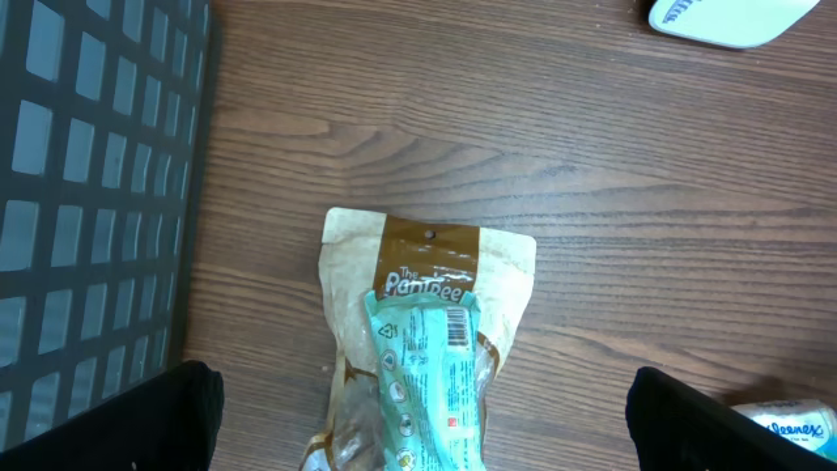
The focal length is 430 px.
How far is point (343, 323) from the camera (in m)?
0.289
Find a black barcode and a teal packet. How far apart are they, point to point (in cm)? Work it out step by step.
Black barcode: pixel (458, 313), depth ≈ 27.5 cm
Teal packet: pixel (423, 325), depth ≈ 26.7 cm
Gap in the image plane ≈ 2.4 cm
Depth gap = 27.5 - 26.7 = 0.8 cm
Distance = √(gap in the image plane² + depth gap²) = √(2.4² + 0.8²) = 2.5 cm
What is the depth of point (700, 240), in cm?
31.2
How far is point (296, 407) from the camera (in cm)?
31.6
